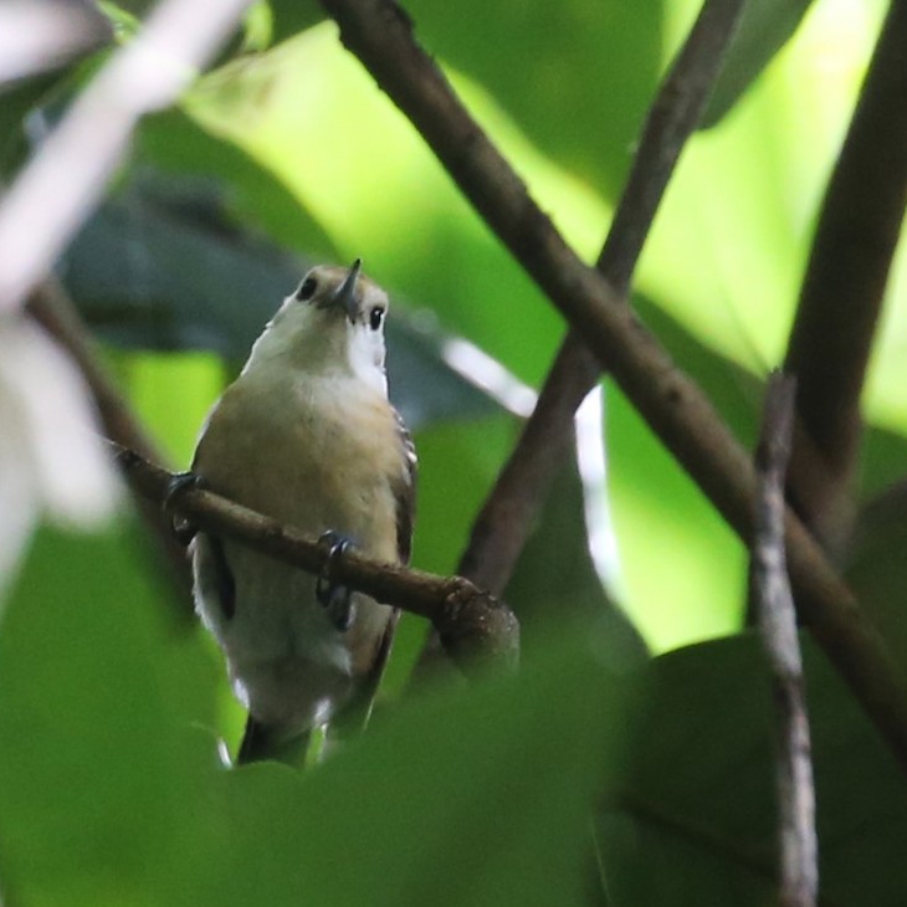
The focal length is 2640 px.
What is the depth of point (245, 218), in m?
0.660
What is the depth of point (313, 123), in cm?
65.4
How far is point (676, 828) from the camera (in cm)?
47.2
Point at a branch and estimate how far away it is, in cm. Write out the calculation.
Pixel: (367, 574)
Edge pixels: (116, 457), (516, 642)
Size in pixels = √((516 − 116)² + (642 − 457)²) = 441 px
Real size ≈ 7.6 cm
Depth = focal length × real size / size in pixels = 2640 × 7.6 / 441 = 45.5 cm
